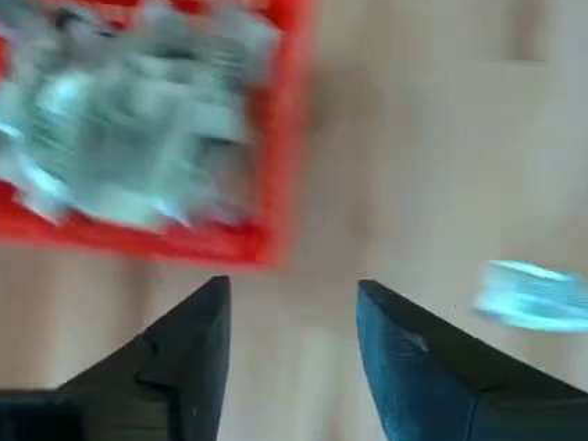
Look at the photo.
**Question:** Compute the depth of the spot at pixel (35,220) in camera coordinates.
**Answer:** Around 6.5 inches.

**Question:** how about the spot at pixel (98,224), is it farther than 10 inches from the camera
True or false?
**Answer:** False.

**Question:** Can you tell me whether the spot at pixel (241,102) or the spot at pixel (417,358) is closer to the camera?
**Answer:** The spot at pixel (417,358).

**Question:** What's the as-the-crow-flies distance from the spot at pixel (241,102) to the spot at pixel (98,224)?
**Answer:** Around 3.0 inches.

